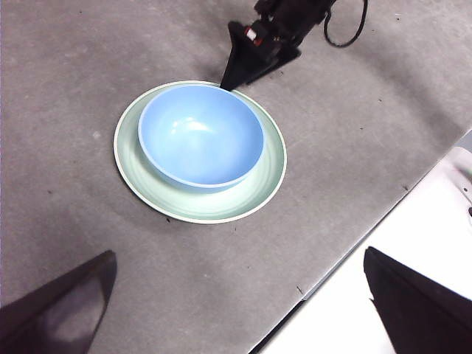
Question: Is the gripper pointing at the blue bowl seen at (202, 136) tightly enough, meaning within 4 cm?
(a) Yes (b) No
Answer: b

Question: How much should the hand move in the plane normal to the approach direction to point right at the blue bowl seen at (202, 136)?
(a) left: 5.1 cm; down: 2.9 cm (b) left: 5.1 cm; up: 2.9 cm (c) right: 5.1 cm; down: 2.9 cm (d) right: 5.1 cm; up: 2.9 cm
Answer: a

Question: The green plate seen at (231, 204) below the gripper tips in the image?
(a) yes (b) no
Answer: b

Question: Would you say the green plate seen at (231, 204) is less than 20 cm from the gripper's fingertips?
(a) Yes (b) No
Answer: b

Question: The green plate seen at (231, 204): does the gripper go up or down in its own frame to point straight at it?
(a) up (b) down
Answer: b

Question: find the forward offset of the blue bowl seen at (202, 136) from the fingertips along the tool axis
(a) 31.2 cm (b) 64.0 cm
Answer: a

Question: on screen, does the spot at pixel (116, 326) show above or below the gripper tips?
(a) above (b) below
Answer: b

